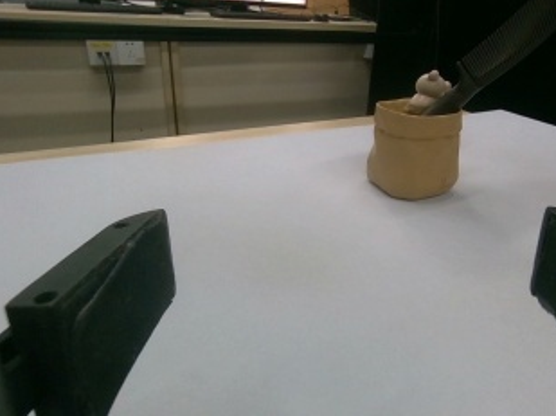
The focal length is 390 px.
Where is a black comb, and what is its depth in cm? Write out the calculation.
Location: (508, 40)
Endpoints: (493, 35), (517, 62)
Span in pixels = sqrt((517 - 493)^2 + (62 - 35)^2) = 36 px
Actual span ≈ 2.9 cm
Distance = focal length * actual span / span in pixels = 390 * 2.9 / 36 = 31.4 cm
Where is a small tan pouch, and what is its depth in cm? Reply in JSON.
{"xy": [414, 155], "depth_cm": 33.1}
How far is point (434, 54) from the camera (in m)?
1.47
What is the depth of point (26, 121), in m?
1.25
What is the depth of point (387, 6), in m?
1.38
